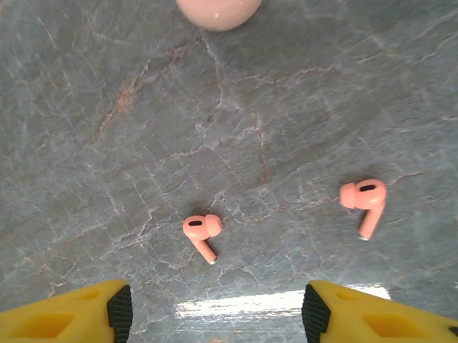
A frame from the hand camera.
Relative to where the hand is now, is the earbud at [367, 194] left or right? right
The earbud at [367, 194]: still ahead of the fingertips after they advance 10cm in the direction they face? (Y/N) N
